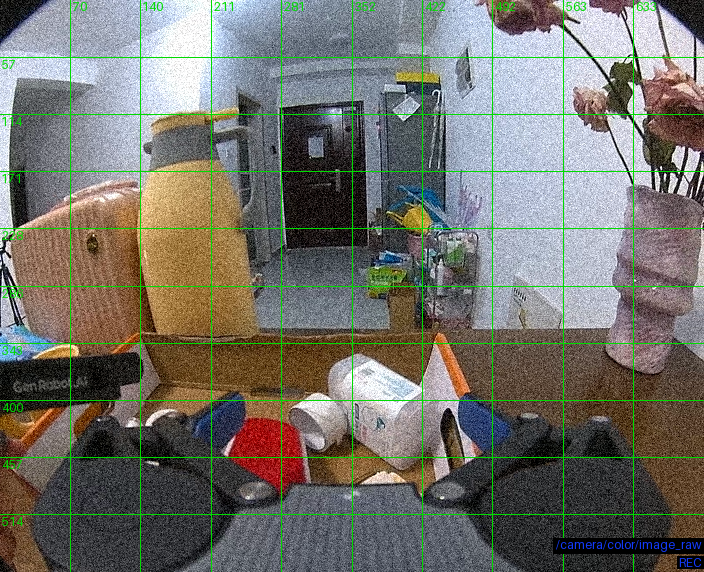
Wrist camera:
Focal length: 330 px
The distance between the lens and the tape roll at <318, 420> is 24 centimeters.
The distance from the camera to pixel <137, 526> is 4 centimeters.
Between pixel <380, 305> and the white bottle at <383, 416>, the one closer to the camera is the white bottle at <383, 416>.
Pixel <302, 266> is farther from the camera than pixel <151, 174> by 355 centimeters.
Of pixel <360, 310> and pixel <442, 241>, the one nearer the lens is pixel <442, 241>.
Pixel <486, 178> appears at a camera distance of 157 centimeters.
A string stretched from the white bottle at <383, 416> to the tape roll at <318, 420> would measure 5 centimeters.
